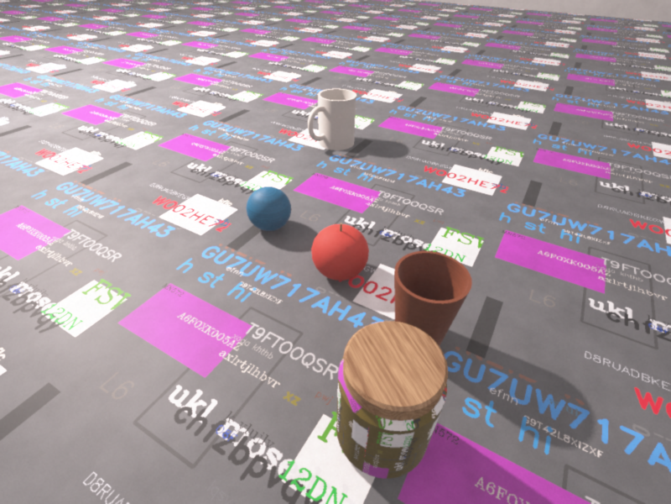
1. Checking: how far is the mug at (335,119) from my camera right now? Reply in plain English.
Judging by eye, the mug at (335,119) is 68.1 cm from the camera.
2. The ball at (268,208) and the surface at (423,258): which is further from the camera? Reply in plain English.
Given the ball at (268,208) and the surface at (423,258), the farther one from the lens is the ball at (268,208).
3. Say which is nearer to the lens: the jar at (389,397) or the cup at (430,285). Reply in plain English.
Of the jar at (389,397) and the cup at (430,285), the one in front from the camera's view is the jar.
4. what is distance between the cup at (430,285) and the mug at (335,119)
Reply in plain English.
Straight-line distance, the cup at (430,285) to the mug at (335,119): 42.0 cm.
